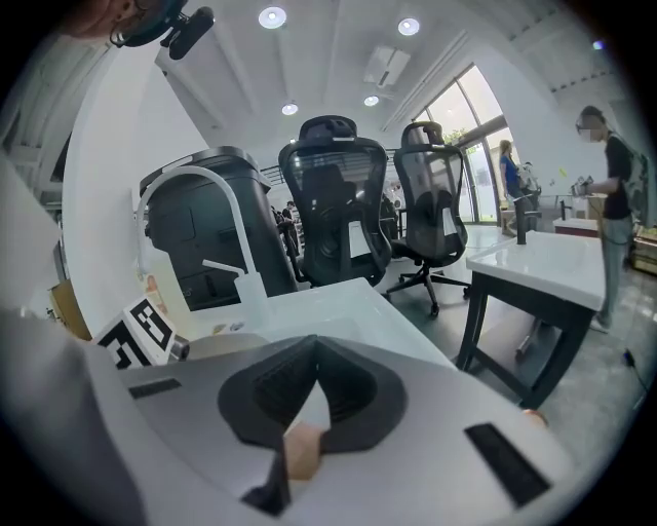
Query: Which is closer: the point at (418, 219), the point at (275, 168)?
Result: The point at (418, 219).
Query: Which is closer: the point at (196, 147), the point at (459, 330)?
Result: The point at (459, 330).
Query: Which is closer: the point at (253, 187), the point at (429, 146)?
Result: The point at (253, 187).
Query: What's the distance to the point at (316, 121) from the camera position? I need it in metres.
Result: 0.543 m.
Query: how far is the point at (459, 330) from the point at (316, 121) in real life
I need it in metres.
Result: 1.301 m.
